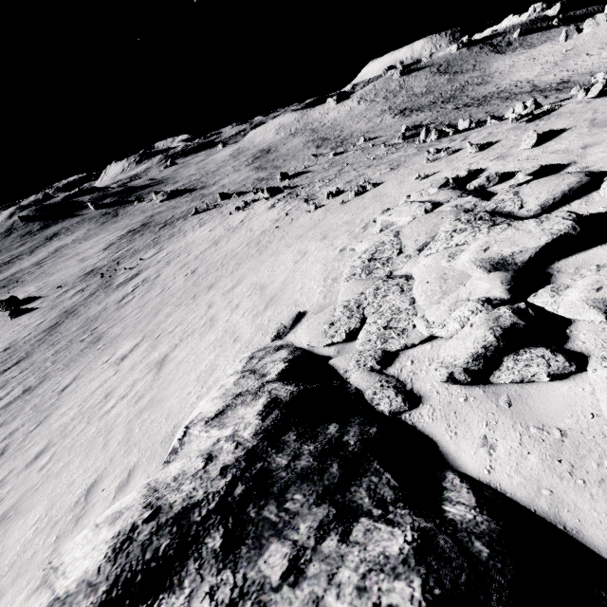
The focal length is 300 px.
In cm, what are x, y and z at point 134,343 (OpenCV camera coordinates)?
(-726, 173, 1301)

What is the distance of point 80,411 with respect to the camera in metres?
10.2

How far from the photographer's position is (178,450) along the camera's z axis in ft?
13.5

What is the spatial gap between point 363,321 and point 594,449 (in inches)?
138

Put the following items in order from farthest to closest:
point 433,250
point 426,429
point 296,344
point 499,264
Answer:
1. point 296,344
2. point 433,250
3. point 499,264
4. point 426,429

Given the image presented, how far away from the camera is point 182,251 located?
25281 mm

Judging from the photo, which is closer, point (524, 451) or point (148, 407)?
point (524, 451)

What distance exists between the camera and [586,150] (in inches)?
257

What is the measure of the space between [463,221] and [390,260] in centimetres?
158

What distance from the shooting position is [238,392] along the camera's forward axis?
478 cm

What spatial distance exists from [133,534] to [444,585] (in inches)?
98.2

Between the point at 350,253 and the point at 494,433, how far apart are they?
21.1ft

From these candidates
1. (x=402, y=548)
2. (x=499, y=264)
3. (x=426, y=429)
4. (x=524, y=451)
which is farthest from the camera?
(x=499, y=264)

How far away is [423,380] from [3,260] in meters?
94.2

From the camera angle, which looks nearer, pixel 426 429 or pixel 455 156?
pixel 426 429

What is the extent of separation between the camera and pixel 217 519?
268 cm

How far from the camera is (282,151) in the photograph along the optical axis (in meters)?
79.4

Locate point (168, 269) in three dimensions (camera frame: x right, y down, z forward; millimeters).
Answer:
(-9741, -2427, 21875)

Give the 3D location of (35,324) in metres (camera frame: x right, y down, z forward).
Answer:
(-20.11, 1.60, 22.78)

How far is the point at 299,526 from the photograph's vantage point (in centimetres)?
253

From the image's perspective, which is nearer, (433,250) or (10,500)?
(433,250)

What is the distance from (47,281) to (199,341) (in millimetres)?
40178

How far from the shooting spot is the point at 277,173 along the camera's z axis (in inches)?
2168
